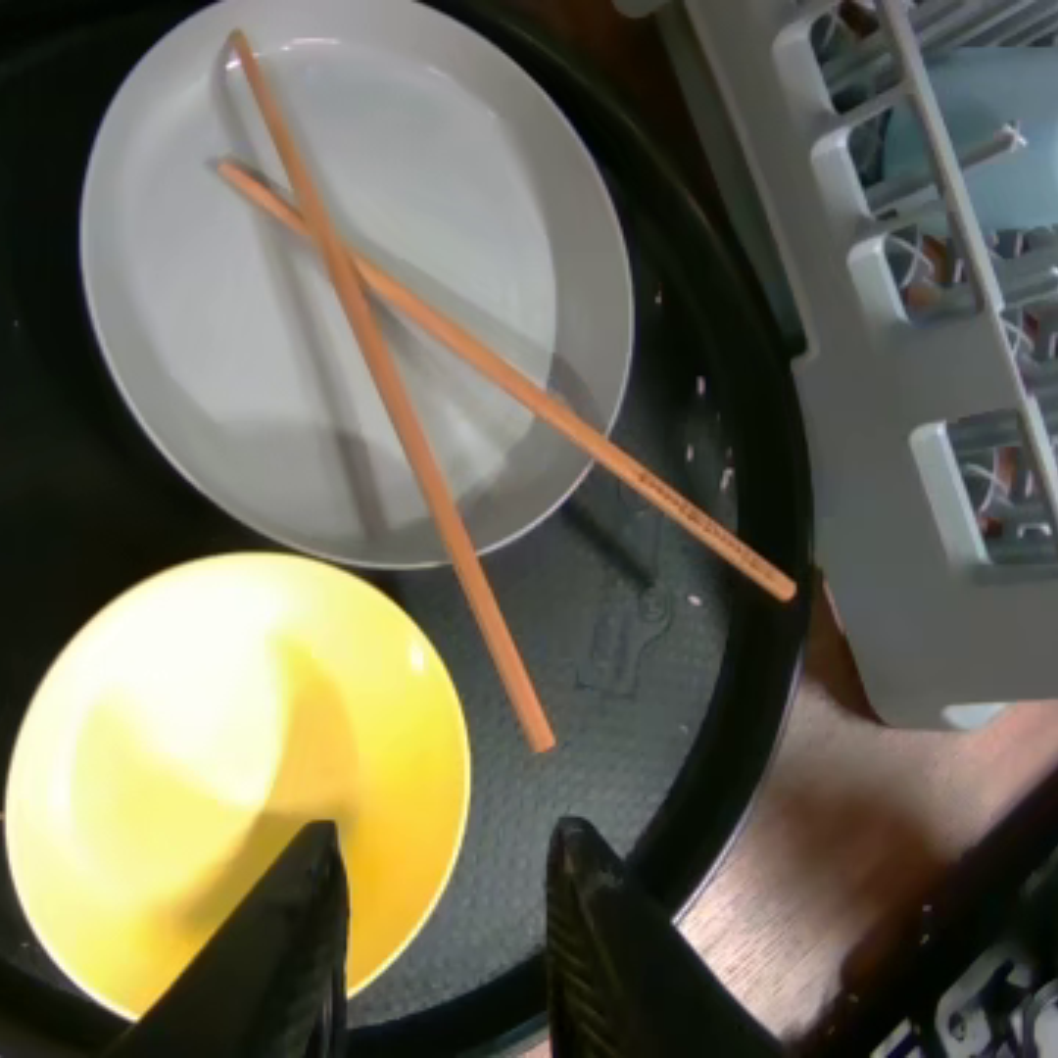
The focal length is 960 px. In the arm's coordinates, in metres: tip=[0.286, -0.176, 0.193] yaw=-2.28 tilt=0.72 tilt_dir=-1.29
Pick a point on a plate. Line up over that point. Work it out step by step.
Plate: pixel (248, 715)
Where the gripper would land: (147, 724)
Gap right in the picture ≈ 0.029 m
Gap up in the picture ≈ 0.001 m
Picture right, in the arm's axes = (cos(yaw), sin(yaw)) = (cos(-2.28), sin(-2.28)) = (-0.651, -0.759)
Picture up, in the arm's axes = (-sin(yaw), cos(yaw)) = (0.759, -0.651)
Move = gap right * picture right + gap up * picture up = 0.029 * (-0.651, -0.759) + 0.001 * (0.759, -0.651) = (-0.018, -0.023) m
New position = tip + move = (0.286, -0.176) + (-0.018, -0.023) = (0.268, -0.199) m
Distance to move = sqrt((-0.018)^2 + (-0.023)^2) = 0.029 m
Lined up already (within 0.02 m)? 0.029 >= 0.02, so no
